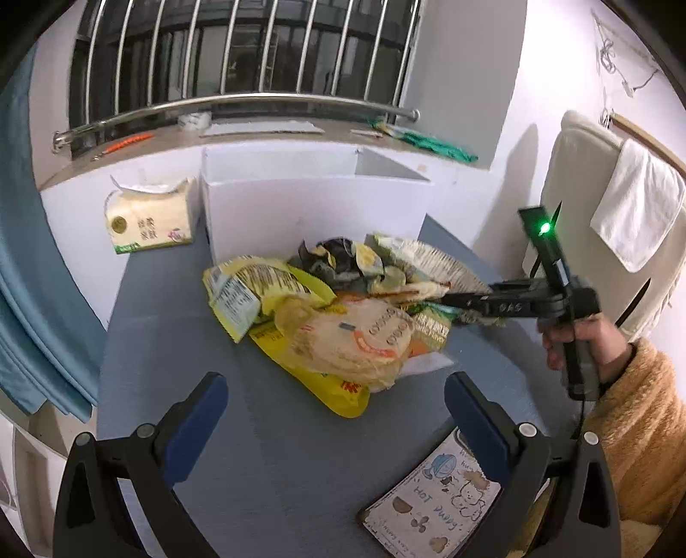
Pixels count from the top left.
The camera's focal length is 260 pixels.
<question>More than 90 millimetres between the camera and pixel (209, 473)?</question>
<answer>Yep</answer>
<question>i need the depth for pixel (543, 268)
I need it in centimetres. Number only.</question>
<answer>18.9</answer>
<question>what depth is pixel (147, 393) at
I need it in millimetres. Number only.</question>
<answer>172</answer>
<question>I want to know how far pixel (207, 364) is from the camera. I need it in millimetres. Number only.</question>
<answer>208</answer>
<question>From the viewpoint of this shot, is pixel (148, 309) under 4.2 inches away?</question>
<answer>Nope</answer>
